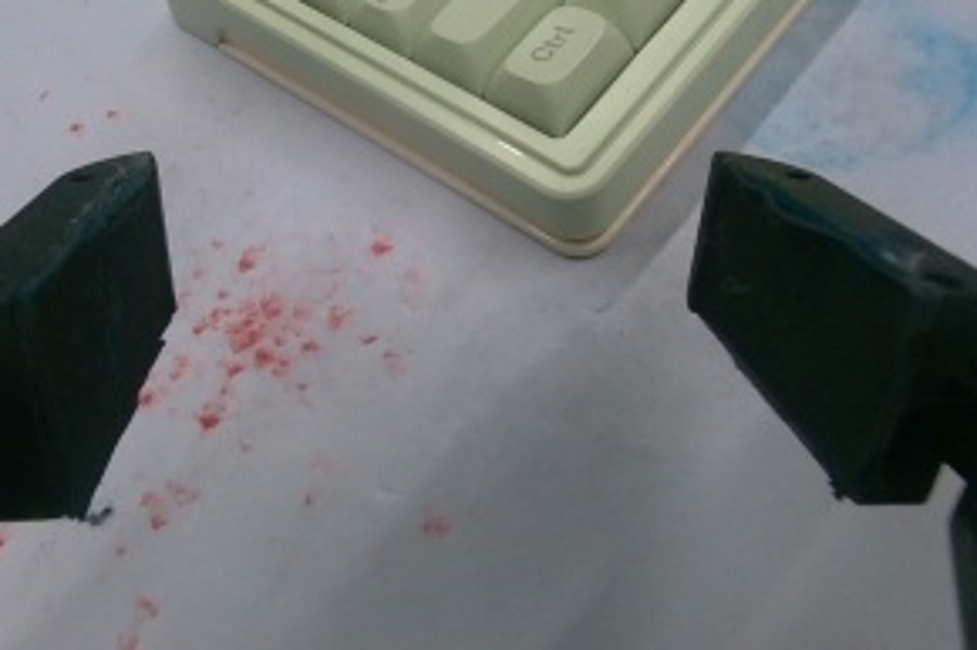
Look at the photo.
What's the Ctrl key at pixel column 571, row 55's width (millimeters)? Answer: Roughly 22 mm.
